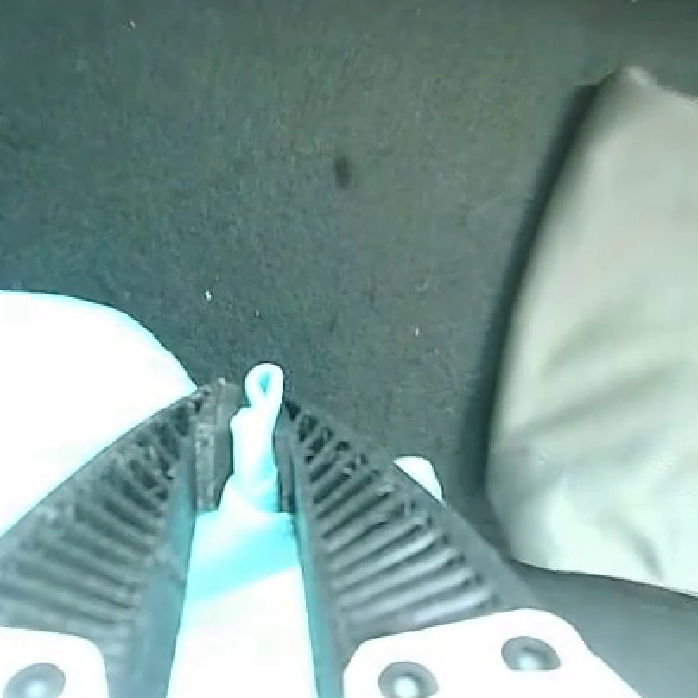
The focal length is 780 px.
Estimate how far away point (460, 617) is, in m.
0.083
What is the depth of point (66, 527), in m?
0.096
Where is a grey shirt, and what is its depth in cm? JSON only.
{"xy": [678, 401], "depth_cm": 25.7}
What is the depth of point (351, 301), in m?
0.265
